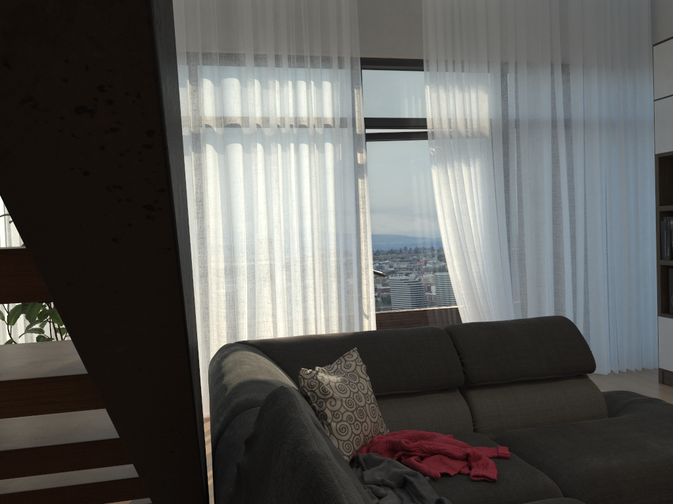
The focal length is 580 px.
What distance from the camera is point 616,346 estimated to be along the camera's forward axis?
4.59 metres

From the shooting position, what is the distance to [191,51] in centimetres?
382

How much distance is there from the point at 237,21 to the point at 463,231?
2128 mm

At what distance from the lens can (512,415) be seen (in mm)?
2486

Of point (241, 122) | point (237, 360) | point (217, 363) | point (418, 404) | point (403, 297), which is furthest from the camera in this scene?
point (403, 297)

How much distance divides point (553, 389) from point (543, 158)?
2349mm

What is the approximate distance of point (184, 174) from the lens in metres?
0.69

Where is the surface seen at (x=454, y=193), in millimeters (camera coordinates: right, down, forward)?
(848, -423, 4187)

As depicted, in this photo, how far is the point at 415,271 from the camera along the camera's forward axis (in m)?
4.65

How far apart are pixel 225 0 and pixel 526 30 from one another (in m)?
2.24

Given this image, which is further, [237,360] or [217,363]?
[217,363]

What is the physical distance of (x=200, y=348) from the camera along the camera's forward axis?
3.85 meters

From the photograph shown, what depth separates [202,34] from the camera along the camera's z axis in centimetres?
395

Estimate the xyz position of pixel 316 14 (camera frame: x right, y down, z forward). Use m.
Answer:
(-0.14, -1.63, 4.00)

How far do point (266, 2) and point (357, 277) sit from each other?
6.52 ft

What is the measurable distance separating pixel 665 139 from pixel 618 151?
462 mm

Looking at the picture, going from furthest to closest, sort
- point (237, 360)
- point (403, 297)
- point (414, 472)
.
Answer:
point (403, 297), point (237, 360), point (414, 472)

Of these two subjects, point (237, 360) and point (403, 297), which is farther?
point (403, 297)

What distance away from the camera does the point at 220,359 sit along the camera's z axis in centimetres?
229

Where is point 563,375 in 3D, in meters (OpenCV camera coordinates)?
(1.02, 0.56, 2.61)

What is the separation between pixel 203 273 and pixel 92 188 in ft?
11.8

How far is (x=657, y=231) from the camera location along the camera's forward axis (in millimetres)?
4282

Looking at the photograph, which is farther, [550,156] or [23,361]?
[550,156]
